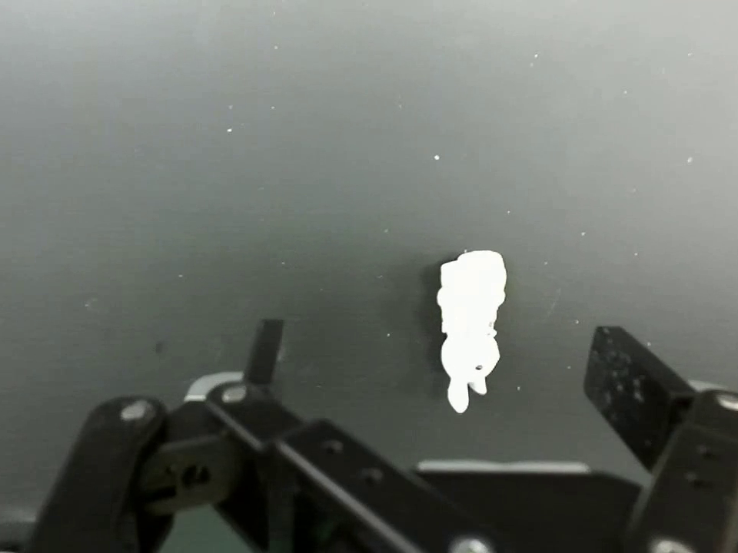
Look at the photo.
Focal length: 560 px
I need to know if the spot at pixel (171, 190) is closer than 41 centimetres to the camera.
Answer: Yes
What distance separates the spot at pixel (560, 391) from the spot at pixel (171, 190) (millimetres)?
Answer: 279
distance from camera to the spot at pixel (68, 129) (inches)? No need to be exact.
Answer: 13
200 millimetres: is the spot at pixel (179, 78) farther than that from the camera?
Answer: Yes
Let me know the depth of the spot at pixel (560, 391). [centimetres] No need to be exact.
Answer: 38
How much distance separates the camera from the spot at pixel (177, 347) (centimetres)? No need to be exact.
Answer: 36
